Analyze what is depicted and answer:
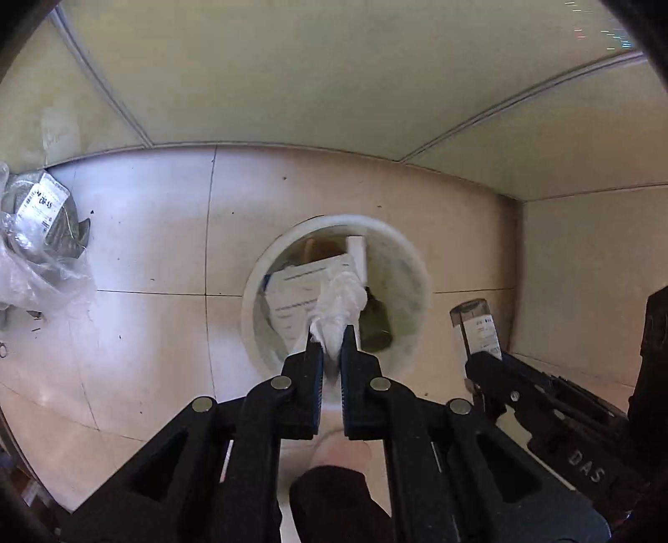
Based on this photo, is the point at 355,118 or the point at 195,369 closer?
the point at 355,118

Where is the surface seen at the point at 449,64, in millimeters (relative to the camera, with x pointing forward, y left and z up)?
(138, -89, 160)

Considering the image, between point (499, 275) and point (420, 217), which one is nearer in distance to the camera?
point (420, 217)

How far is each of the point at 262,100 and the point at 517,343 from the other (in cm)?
63.0

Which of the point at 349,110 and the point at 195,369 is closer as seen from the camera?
the point at 349,110

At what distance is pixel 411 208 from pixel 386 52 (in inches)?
11.32

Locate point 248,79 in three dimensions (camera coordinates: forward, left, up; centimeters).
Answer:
(17.1, 7.6, 16.7)

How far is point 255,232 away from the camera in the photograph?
0.331 meters

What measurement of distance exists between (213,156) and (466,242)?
458 millimetres

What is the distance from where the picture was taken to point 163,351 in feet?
0.929

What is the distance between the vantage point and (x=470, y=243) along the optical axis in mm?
453

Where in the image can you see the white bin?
(411, 251)

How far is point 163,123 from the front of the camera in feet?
0.711

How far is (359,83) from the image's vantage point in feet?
0.601

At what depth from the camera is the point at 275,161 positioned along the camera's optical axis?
0.334 metres

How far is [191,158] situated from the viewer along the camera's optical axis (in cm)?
29.3

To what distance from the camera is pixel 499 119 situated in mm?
195

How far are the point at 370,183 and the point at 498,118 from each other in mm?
222
